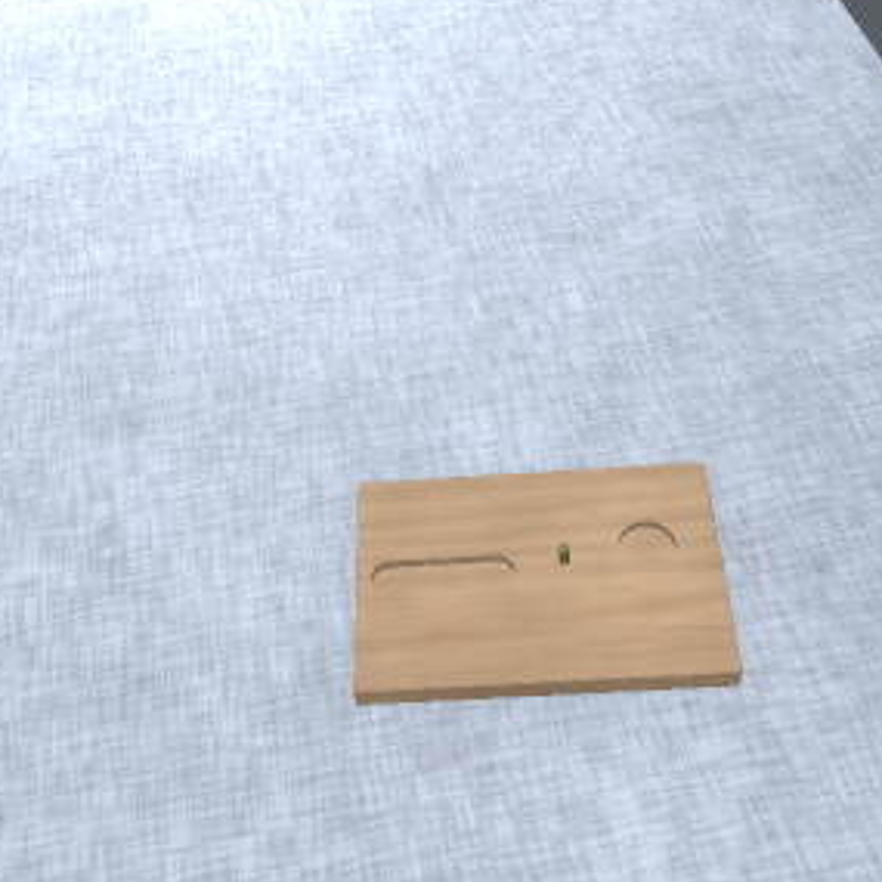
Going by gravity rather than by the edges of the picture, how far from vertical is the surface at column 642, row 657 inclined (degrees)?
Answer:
around 90°
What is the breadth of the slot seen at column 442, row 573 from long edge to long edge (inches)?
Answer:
around 0.5 inches
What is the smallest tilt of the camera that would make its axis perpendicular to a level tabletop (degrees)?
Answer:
around 41°
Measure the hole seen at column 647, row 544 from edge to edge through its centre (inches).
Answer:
around 0.8 inches
